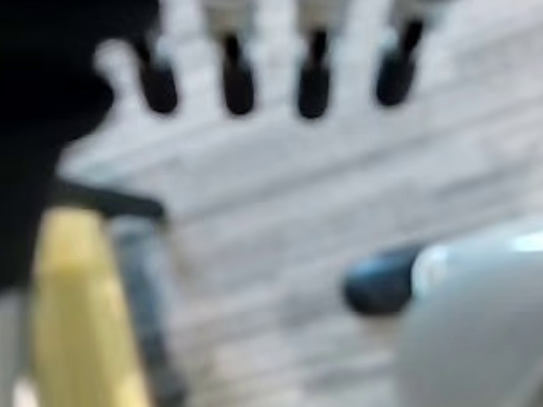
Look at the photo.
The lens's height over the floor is 596 mm.
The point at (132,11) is 537 mm above the floor.
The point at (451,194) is 0 mm above the floor.
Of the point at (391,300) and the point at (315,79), the point at (391,300) is lower.
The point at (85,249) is 110 mm above the floor.
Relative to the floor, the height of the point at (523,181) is 0 mm.
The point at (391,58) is 456 mm above the floor.
